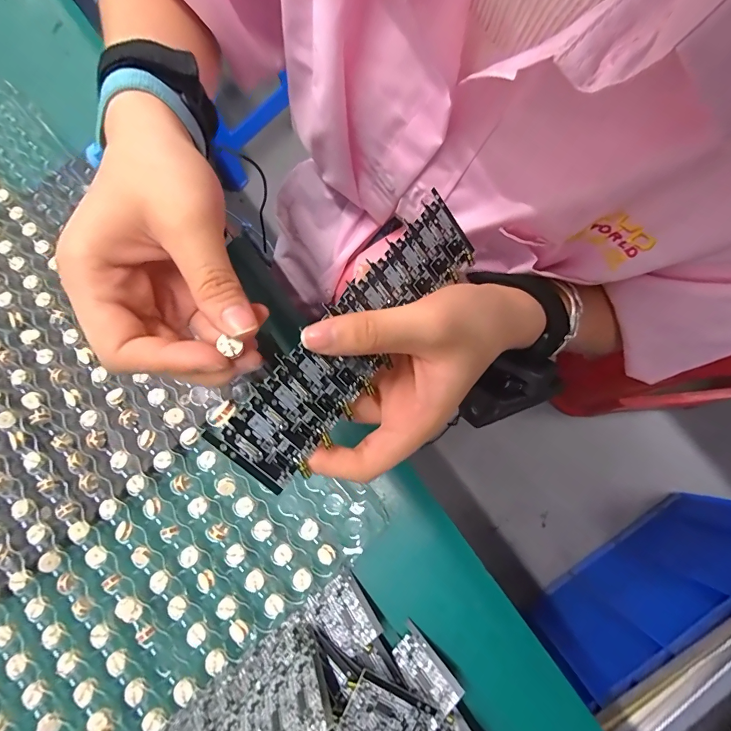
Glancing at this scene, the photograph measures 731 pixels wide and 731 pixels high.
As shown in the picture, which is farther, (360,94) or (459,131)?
(360,94)

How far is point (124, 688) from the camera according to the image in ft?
0.67

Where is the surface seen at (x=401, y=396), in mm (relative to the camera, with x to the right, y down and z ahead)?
(17, 15, 179)

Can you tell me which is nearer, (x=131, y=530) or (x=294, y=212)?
(x=131, y=530)

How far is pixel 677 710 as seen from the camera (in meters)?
0.47

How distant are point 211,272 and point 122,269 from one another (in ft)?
0.11

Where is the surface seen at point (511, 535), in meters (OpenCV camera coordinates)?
(0.351, 0.411, 0.905)

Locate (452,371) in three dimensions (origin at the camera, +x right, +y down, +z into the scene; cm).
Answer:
(3.9, 0.3, 17.0)

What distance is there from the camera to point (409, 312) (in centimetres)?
16.1

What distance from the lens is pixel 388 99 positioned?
21.9 centimetres

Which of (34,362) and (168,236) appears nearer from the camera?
(168,236)

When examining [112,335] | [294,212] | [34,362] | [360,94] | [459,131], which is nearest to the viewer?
[112,335]

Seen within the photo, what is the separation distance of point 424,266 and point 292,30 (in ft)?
0.59

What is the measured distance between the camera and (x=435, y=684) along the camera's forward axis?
0.20 metres

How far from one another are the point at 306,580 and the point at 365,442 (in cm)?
10.1

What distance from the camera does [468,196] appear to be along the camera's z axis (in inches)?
8.92

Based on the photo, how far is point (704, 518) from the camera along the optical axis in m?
0.75

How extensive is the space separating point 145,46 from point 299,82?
11.5 centimetres

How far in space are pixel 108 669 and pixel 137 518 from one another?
0.08 meters

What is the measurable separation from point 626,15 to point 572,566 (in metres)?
1.04

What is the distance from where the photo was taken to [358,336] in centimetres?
15.7

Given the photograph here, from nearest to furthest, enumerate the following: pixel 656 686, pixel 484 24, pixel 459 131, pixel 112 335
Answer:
pixel 112 335, pixel 484 24, pixel 459 131, pixel 656 686

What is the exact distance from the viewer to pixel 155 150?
15.6 centimetres
